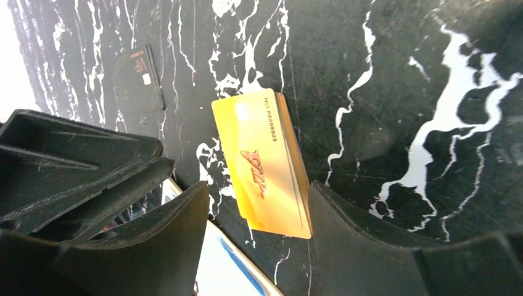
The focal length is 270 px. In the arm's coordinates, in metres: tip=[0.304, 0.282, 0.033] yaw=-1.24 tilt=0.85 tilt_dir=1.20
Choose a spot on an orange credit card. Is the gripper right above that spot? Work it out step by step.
Orange credit card: at (269, 180)
Spot straight below the gripper: (273, 176)
Gap right in the picture ≈ -0.003 m
Gap up in the picture ≈ -0.003 m
Picture right, in the arm's axes = (cos(yaw), sin(yaw)) = (cos(-1.24), sin(-1.24)) = (0.325, -0.946)
Picture up, in the arm's axes = (-sin(yaw), cos(yaw)) = (0.946, 0.325)
Move = gap right * picture right + gap up * picture up = -0.003 * (0.325, -0.946) + (-0.003) * (0.946, 0.325) = (-0.004, 0.002) m
Goal = tip + move = (0.304, 0.282) + (-0.004, 0.002) = (0.300, 0.284) m
Distance to move = sqrt((-0.004)^2 + 0.002^2) = 0.004 m
Lined up (within 0.02 m)? 0.004 < 0.02, so yes
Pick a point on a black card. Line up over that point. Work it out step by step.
Black card: at (137, 83)
Spot straight below the gripper: (273, 176)
Gap right in the picture ≈ -0.164 m
Gap up in the picture ≈ 0.042 m
Picture right, in the arm's axes = (cos(yaw), sin(yaw)) = (cos(-1.24), sin(-1.24)) = (0.325, -0.946)
Picture up, in the arm's axes = (-sin(yaw), cos(yaw)) = (0.946, 0.325)
Move = gap right * picture right + gap up * picture up = -0.164 * (0.325, -0.946) + 0.042 * (0.946, 0.325) = (-0.014, 0.169) m
Goal = tip + move = (0.304, 0.282) + (-0.014, 0.169) = (0.290, 0.451) m
Distance to move = sqrt((-0.014)^2 + 0.169^2) = 0.170 m
Lined up before the move (within 0.02 m)? 0.170 >= 0.02, so no
